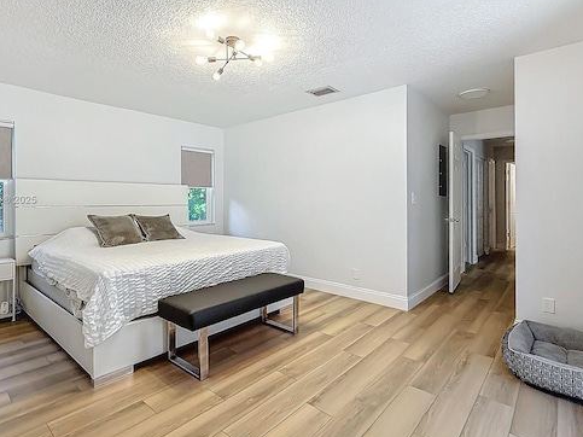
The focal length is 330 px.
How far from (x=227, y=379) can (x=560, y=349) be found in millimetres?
2421

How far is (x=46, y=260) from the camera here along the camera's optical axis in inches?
112

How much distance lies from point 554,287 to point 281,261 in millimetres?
2276

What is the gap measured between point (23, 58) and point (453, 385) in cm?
412

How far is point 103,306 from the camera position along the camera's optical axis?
208 cm

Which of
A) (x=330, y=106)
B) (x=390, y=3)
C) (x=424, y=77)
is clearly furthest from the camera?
(x=330, y=106)

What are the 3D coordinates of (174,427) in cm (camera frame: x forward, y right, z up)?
(177, -63, -110)

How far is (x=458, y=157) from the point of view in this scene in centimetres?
457

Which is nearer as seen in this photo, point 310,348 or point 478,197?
point 310,348

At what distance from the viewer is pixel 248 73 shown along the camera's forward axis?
3075mm

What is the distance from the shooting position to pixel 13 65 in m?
2.71

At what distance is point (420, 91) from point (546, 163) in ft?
4.96

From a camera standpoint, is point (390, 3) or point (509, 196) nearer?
point (390, 3)

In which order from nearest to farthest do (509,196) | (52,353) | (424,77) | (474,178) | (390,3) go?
1. (390,3)
2. (52,353)
3. (424,77)
4. (474,178)
5. (509,196)

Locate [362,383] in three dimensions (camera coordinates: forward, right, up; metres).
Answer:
(2.27, 0.45, -1.07)

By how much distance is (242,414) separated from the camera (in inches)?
74.8

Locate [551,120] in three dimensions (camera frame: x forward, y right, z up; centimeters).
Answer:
(280, 209, 81)

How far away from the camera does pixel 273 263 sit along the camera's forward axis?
10.7 feet

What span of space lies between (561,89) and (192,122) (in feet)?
14.2

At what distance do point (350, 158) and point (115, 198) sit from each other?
299 centimetres

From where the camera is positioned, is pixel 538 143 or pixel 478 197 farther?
pixel 478 197

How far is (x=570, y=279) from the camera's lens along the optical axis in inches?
110

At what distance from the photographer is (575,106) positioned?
2713 millimetres
